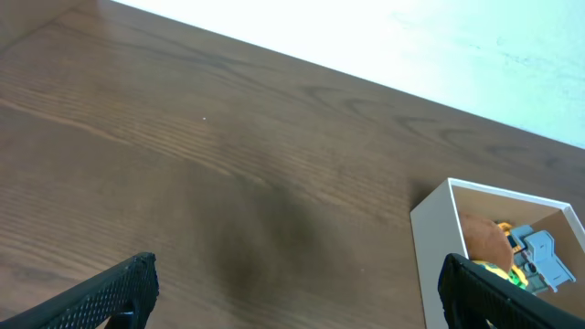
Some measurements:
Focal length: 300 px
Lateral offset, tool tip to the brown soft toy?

23.6 centimeters right

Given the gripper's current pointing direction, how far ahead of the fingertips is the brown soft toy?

21.3 centimeters

